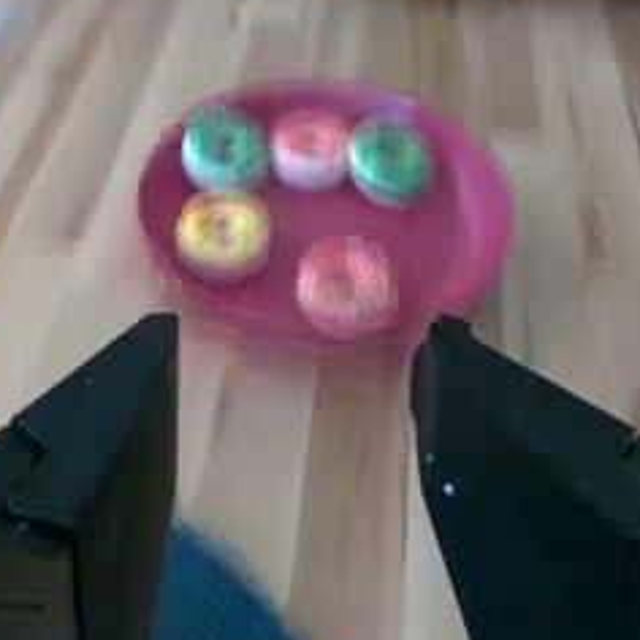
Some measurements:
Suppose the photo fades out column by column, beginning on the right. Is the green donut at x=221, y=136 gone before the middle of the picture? no
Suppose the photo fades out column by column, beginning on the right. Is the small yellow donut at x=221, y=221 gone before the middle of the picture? no
